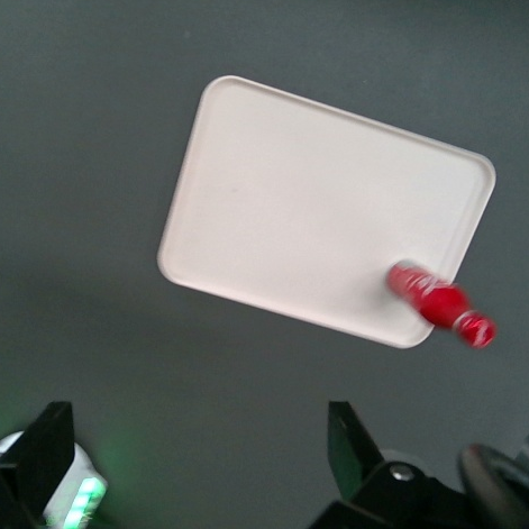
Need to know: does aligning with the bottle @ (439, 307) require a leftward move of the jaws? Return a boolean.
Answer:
False
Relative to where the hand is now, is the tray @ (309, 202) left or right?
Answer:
Right.
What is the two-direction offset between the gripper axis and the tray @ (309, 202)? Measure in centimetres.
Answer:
Right: 11.6 centimetres, up: 7.5 centimetres.
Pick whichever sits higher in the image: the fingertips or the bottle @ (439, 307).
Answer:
The bottle @ (439, 307).
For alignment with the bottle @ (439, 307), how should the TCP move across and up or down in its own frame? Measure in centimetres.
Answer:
Right: 21.9 centimetres, down: 2.6 centimetres.
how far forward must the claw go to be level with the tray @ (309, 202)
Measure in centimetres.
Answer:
39.9 centimetres.
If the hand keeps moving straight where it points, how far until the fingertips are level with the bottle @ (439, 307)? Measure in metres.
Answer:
0.264 metres.
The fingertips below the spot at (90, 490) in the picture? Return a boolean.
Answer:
False.
